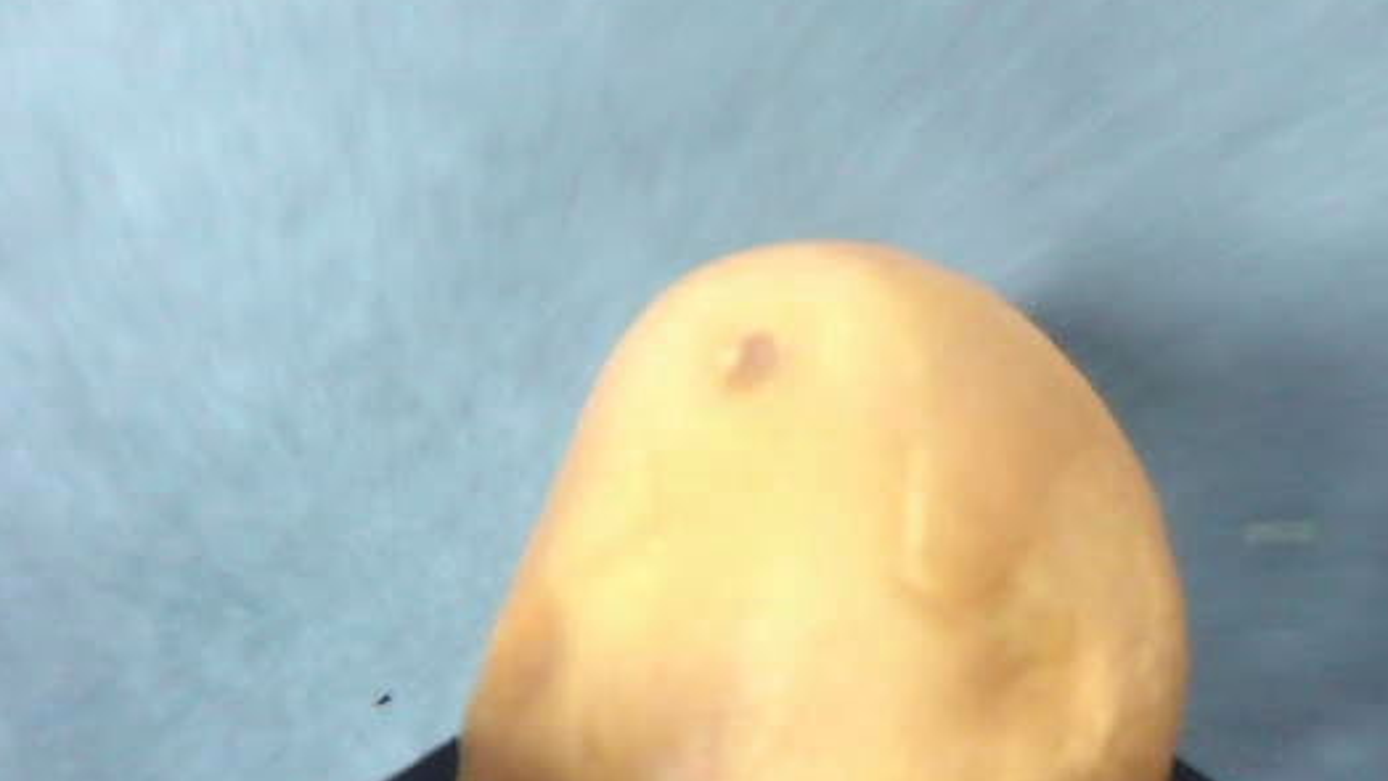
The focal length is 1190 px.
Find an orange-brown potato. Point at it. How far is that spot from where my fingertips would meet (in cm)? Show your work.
Where the fingertips would meet: at (814, 740), depth ~ 13.4 cm
Orange-brown potato: at (822, 702), depth ~ 7.9 cm
Ahead = object depth - fingertip depth = 7.9 - 13.4 = -5.5 cm
Right of the fingertips ~ 0.1 cm
Down from the fingertips ~ -1.3 cm
Distance = sqrt(ahead**2 + right**2 + down**2) = sqrt((-5.5)**2 + 0.1**2 + (-1.3)**2) = 5.7 cm
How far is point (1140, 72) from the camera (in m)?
0.19
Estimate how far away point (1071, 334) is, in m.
0.19
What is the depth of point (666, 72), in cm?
19.9
